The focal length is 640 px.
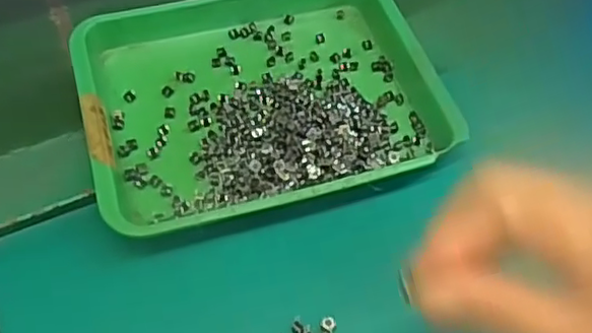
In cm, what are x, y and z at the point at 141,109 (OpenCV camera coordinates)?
(-9.7, -3.6, 39.8)

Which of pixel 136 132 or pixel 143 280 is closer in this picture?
pixel 143 280

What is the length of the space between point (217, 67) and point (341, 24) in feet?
0.320

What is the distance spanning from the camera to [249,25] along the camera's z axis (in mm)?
438

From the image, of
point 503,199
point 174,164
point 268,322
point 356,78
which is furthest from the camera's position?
point 356,78

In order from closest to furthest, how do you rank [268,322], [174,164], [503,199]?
[503,199], [268,322], [174,164]

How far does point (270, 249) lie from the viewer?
1.108 feet

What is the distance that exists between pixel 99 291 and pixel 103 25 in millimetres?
181

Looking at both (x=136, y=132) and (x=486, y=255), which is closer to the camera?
(x=486, y=255)

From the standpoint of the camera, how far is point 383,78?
42.7 cm

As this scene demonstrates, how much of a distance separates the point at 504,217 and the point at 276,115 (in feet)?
0.691

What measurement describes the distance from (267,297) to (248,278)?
14mm

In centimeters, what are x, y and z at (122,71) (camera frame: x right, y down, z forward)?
(-11.4, -6.2, 41.4)

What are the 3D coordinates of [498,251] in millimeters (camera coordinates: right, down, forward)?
(64, 27, 205)

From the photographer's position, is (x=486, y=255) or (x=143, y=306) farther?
(x=143, y=306)

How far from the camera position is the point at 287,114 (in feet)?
1.284

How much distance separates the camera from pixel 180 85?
409 mm

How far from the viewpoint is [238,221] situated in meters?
0.343

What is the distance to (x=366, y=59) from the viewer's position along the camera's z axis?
436 millimetres

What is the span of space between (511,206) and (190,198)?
0.678 ft

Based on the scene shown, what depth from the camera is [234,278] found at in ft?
1.077

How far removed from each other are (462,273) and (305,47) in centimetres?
25.7

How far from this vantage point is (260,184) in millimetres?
367
